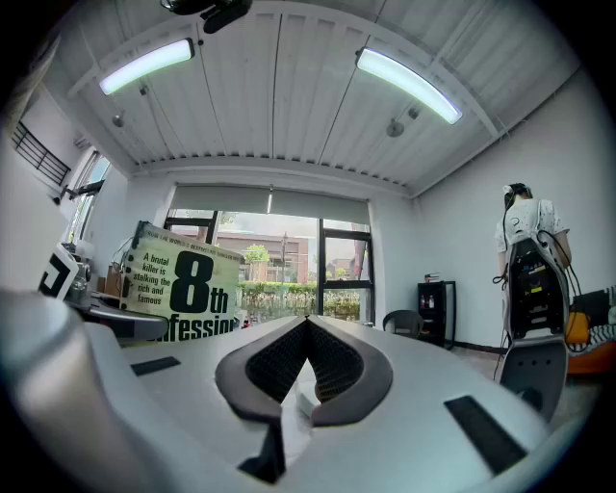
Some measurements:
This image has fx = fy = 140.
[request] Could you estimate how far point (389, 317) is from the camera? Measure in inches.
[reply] 73.0 inches
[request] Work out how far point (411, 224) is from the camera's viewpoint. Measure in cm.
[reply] 244.5 centimeters
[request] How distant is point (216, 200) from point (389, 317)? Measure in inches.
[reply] 127.3 inches
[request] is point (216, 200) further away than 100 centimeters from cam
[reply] Yes
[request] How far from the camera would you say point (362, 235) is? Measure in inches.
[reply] 98.2 inches
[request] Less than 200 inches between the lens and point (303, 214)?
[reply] Yes
